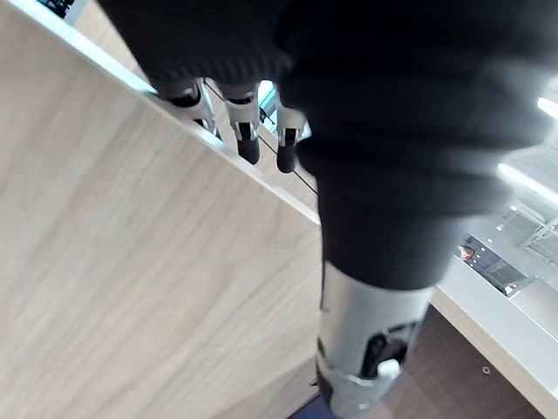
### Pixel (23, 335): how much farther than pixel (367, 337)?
3.8 cm more distance.

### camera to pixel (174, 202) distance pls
It's 10.4 cm away.

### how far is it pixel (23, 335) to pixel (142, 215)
About 7.1 cm apart.

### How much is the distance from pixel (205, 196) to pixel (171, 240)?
They're about 2.3 cm apart.

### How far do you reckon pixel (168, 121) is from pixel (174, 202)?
The distance is about 3.0 cm.

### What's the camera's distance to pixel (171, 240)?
Estimated at 11.1 cm.

